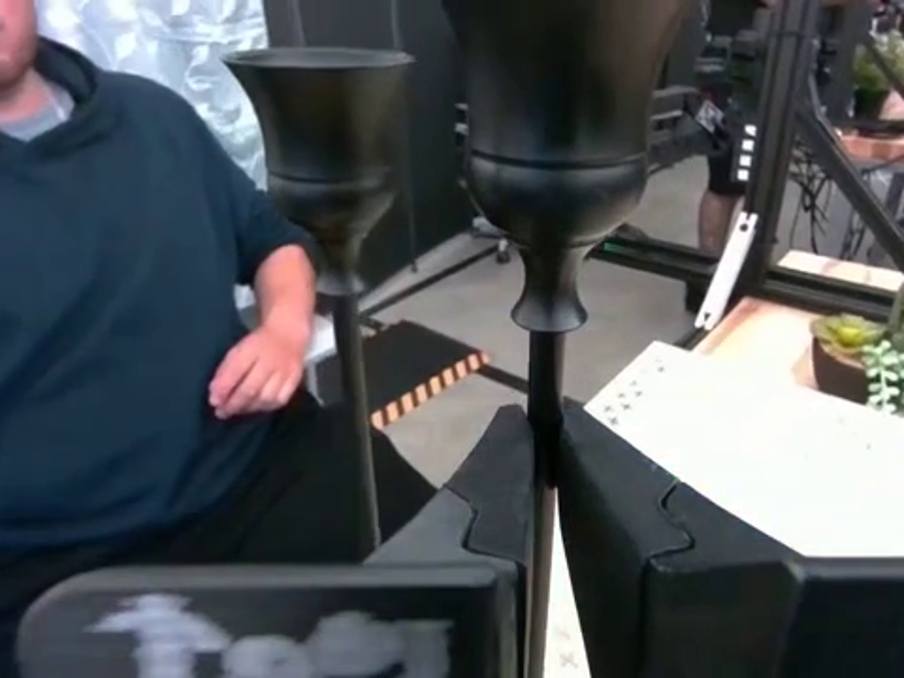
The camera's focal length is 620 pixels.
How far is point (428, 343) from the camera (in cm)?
248.4
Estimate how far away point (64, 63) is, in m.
0.62
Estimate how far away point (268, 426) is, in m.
0.73
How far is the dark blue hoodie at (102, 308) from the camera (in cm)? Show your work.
Real span ≈ 46.1 cm
Endpoints: (102, 72), (102, 537)
Span in the image = 537 - 72 = 465 px
Depth = focal length × real span / span in the image = 620 × 46.1 / 465 = 61.5 cm
